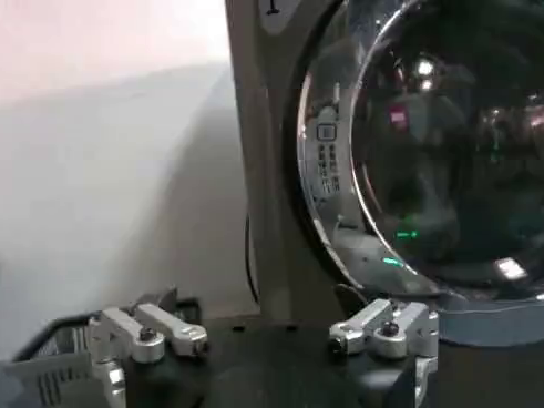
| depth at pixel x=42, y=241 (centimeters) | 124.9 |
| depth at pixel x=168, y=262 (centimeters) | 126.3 |
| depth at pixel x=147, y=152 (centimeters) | 123.5 |
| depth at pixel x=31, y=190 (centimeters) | 123.6 |
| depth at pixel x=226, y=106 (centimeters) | 123.8 |
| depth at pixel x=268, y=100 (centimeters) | 48.8 |
